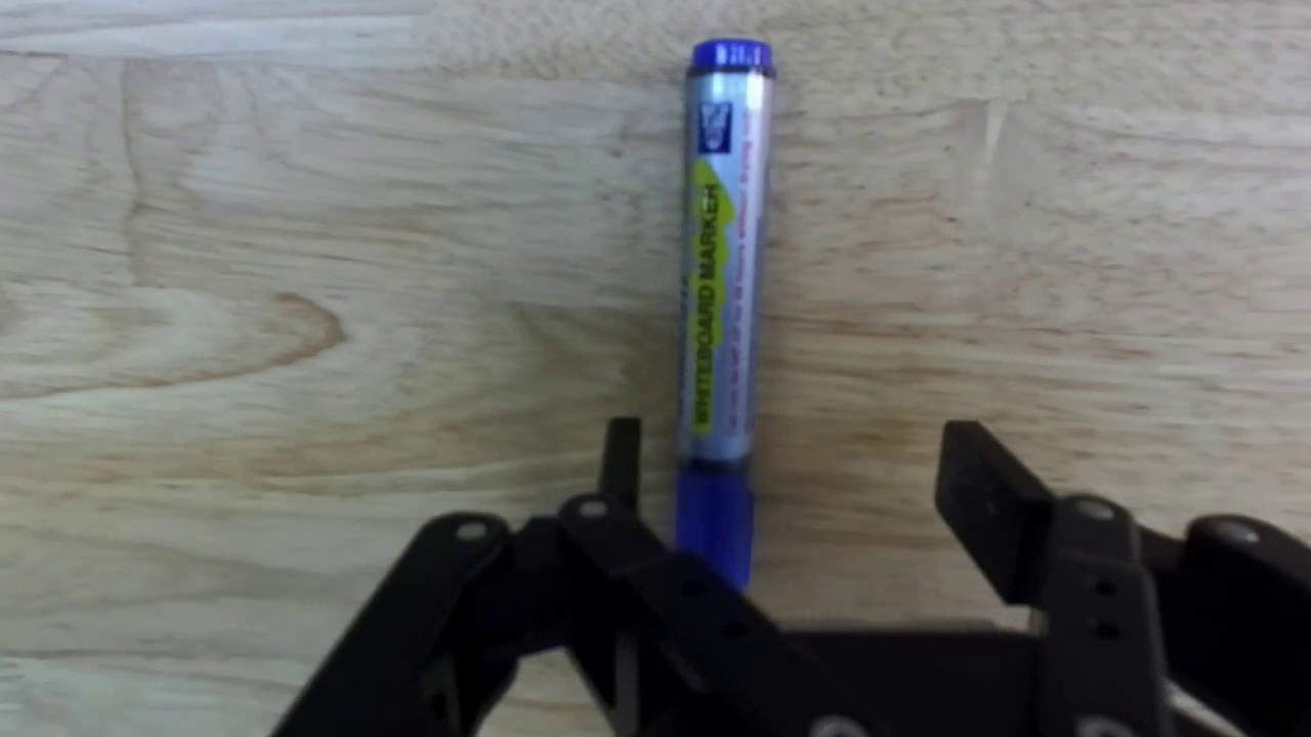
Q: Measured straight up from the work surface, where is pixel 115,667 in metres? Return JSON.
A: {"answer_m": 0.000}
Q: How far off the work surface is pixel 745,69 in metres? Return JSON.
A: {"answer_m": 0.016}
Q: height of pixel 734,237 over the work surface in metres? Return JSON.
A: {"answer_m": 0.015}
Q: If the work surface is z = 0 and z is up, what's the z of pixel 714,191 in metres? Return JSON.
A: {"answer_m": 0.015}
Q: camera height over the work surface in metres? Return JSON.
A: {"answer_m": 0.181}
